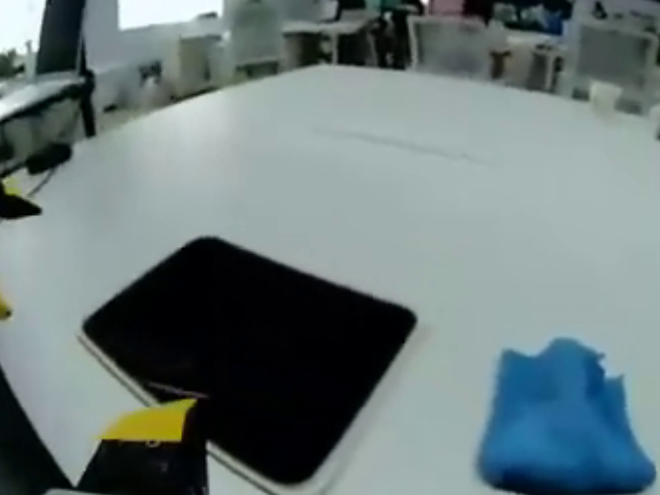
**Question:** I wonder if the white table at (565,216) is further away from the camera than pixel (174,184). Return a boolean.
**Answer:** False

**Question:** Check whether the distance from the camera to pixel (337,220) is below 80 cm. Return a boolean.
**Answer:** True

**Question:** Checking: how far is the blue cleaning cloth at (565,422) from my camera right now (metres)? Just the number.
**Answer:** 0.185

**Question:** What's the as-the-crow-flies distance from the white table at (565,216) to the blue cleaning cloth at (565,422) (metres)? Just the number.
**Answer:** 0.299

